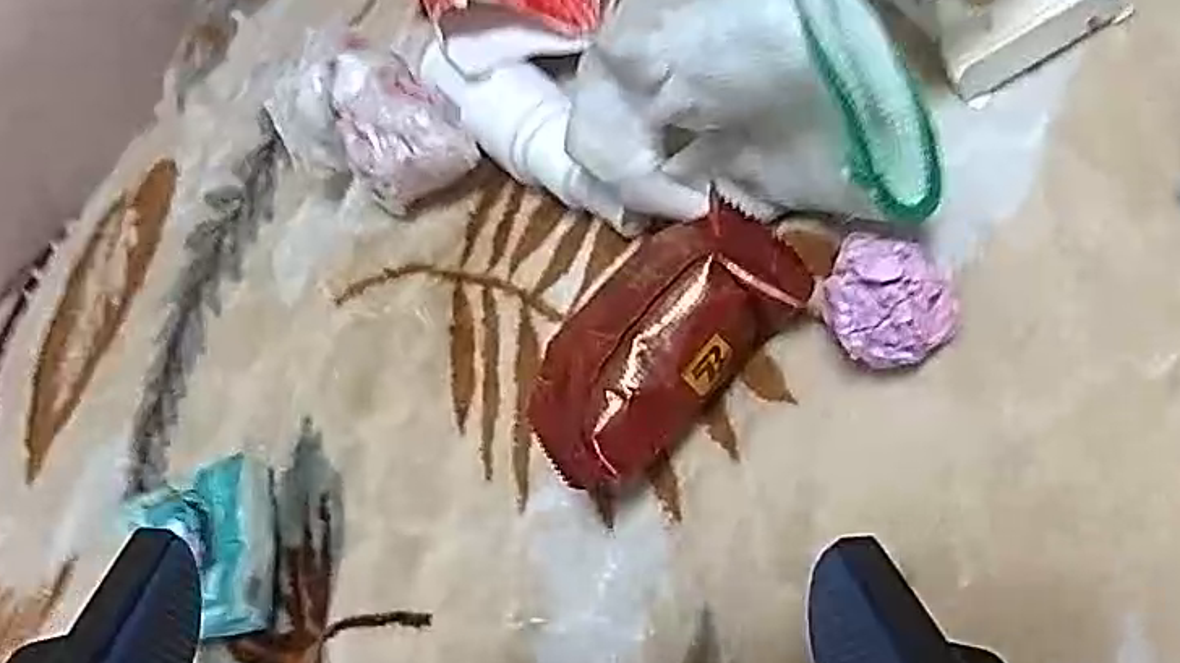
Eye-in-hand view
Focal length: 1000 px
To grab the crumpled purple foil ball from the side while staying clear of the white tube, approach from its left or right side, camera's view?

Right.

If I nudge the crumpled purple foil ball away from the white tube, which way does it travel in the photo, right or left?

Right.

